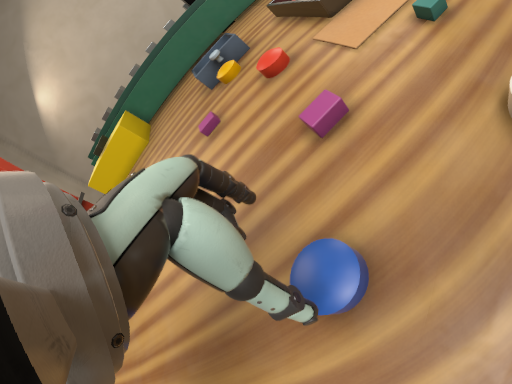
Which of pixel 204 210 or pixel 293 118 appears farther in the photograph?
pixel 293 118

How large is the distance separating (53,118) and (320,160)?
3.105 metres

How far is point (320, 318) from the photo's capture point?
16.2 cm

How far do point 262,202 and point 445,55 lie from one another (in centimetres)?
26.1

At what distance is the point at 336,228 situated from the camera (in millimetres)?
187

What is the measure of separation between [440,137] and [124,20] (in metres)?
2.733

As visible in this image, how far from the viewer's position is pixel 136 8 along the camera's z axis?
166.8 cm

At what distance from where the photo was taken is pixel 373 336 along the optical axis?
129mm

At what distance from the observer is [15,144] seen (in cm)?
186.5

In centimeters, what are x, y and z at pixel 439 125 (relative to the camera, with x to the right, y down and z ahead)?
(15.2, -5.5, 15.1)

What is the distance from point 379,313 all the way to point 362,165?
0.122 m

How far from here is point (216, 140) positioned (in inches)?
15.74

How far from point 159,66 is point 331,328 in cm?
96.6

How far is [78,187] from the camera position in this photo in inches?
98.02

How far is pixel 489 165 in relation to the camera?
112 millimetres

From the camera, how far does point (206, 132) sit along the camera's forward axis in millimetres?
423

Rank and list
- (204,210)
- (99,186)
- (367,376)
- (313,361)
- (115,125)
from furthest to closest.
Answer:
(115,125) → (99,186) → (313,361) → (367,376) → (204,210)

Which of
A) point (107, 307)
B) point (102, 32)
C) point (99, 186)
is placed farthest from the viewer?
point (102, 32)

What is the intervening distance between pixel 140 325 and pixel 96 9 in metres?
2.751

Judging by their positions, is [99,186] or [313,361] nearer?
[313,361]

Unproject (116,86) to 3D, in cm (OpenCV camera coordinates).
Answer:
(-152.6, -115.4, 210.8)

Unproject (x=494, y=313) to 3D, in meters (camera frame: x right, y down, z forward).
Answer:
(0.146, 0.074, 0.078)

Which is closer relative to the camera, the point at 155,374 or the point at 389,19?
the point at 389,19
